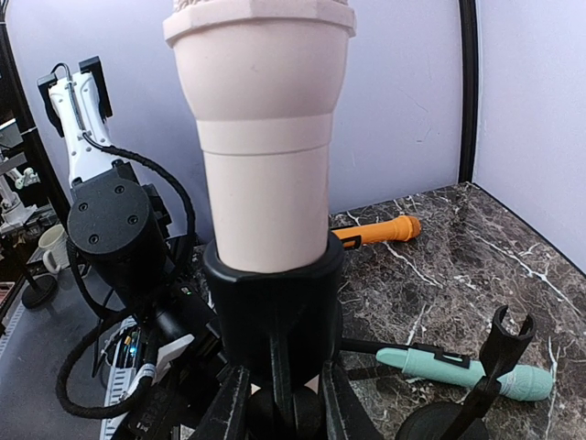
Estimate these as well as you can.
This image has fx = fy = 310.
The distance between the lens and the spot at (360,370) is 0.372 m.
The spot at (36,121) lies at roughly 0.510 m from the camera.
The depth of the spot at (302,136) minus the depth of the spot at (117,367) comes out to -0.349 m.
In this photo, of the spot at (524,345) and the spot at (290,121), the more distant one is the spot at (524,345).
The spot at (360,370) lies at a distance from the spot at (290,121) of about 0.388 m.
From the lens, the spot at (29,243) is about 0.963 m away.
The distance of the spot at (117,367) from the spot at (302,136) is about 0.511 m.
